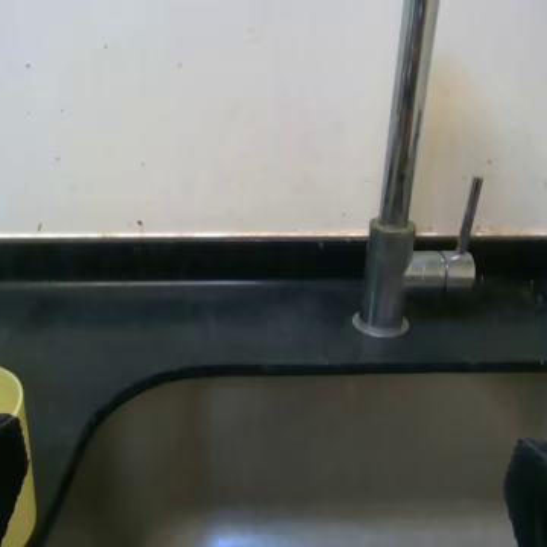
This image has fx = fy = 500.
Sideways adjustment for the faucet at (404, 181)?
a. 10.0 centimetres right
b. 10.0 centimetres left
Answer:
a. 10.0 centimetres right
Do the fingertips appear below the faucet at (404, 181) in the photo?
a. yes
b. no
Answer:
a. yes
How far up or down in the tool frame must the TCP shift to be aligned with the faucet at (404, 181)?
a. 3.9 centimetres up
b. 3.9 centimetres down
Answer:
b. 3.9 centimetres down
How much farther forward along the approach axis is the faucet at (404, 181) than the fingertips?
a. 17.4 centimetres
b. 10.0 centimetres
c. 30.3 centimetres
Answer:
c. 30.3 centimetres
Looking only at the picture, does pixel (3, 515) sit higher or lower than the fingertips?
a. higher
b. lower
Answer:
b. lower
